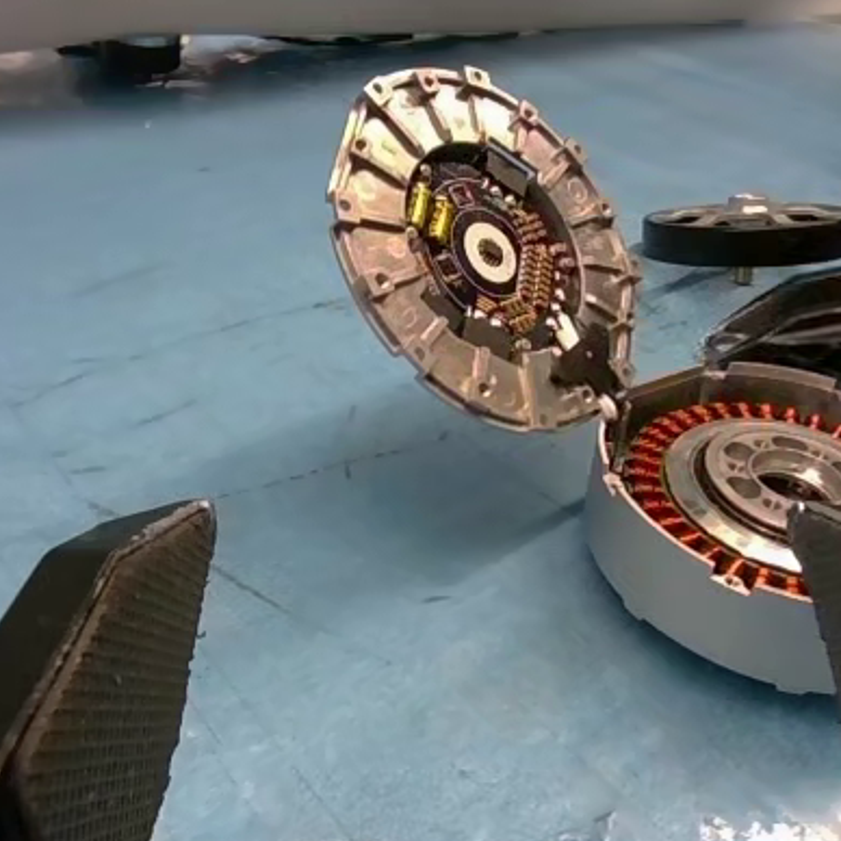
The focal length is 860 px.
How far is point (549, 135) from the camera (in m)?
0.220
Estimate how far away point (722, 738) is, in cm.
17.5
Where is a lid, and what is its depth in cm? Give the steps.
Pixel: (482, 252)
Edges: (406, 73), (558, 427)
Span in the image = √((558 - 406)² + (427 - 73)²) = 385 px
Real span ≈ 9.1 cm
Depth = focal length · real span / span in the image = 860 · 9.1 / 385 = 20.3 cm
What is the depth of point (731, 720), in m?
0.178
